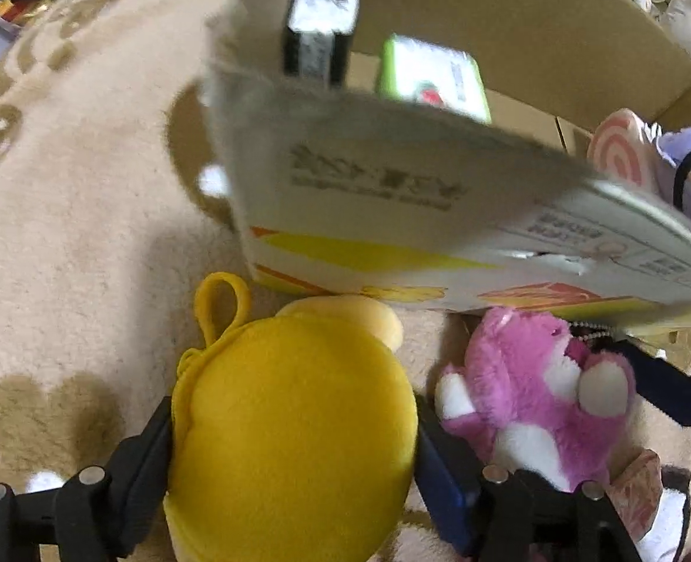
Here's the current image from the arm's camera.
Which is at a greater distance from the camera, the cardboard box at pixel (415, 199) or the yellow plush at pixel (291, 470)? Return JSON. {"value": "yellow plush"}
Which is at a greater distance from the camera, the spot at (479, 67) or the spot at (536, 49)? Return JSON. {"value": "spot at (479, 67)"}
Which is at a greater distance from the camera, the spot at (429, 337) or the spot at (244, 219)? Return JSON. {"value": "spot at (429, 337)"}
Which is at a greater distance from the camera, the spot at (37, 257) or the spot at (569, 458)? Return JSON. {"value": "spot at (37, 257)"}
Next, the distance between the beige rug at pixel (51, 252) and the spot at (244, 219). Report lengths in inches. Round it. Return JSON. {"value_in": 5}
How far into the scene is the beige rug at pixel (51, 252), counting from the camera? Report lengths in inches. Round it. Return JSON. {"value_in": 5}
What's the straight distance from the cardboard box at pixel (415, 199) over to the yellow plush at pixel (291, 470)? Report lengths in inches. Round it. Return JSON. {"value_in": 3}
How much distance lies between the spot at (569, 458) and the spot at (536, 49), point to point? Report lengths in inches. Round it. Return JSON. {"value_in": 8}
